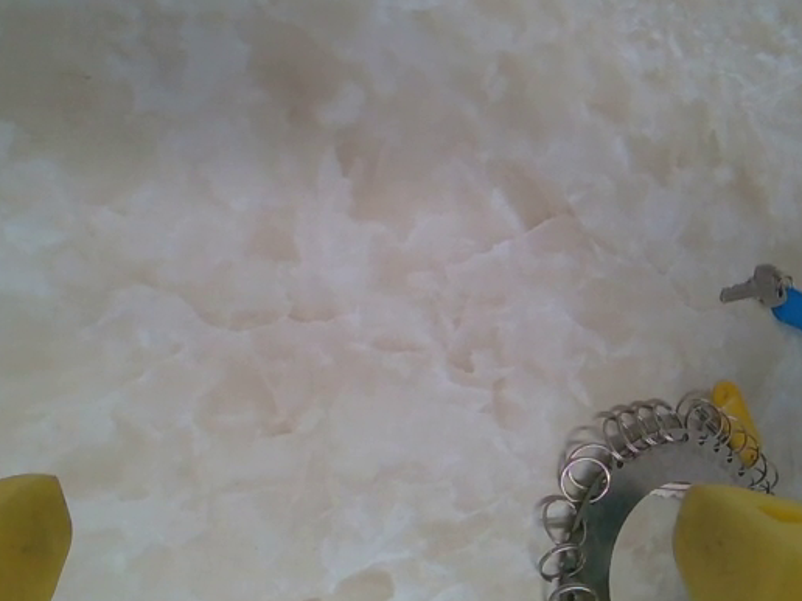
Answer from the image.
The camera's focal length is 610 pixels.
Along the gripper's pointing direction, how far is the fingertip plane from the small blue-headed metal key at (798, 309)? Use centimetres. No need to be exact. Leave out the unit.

25

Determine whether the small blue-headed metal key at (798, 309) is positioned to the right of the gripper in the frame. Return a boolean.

True

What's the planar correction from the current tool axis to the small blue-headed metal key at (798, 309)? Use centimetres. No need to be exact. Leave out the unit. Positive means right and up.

25, -10

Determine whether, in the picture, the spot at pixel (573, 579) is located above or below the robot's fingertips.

Below

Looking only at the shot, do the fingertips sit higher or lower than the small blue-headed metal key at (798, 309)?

Lower

